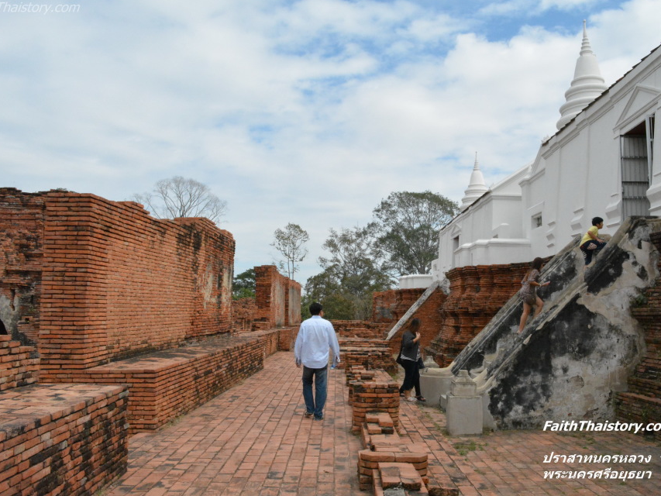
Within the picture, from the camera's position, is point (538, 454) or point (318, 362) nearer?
point (538, 454)

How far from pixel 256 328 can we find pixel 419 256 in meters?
21.0

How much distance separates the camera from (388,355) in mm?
11195

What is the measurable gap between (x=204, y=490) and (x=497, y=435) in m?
3.69

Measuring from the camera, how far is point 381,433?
5.03 m

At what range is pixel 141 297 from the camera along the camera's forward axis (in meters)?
7.29

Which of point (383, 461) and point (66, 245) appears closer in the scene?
point (383, 461)

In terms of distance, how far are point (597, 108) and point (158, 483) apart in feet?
27.8

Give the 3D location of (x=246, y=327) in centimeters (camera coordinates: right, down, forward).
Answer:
(-297, 280, 1932)

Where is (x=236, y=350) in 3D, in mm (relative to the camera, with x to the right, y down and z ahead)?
(-1637, 1800, 9598)

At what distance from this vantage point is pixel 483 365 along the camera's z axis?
8233 mm

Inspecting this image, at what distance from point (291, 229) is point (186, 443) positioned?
2932cm

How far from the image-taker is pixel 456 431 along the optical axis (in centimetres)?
631

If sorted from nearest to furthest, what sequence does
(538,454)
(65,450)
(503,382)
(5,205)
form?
1. (65,450)
2. (538,454)
3. (503,382)
4. (5,205)

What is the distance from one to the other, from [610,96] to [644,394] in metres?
4.74

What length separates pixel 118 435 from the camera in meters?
4.40

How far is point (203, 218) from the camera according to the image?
10.1 meters

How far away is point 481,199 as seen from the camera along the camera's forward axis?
16.0m

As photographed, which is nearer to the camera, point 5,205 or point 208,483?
point 208,483

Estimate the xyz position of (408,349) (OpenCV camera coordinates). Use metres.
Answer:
(1.19, 1.53, 8.19)

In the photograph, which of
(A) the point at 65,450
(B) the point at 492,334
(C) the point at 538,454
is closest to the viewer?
(A) the point at 65,450

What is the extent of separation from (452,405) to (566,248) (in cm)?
399

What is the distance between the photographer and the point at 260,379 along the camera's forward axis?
10519 millimetres
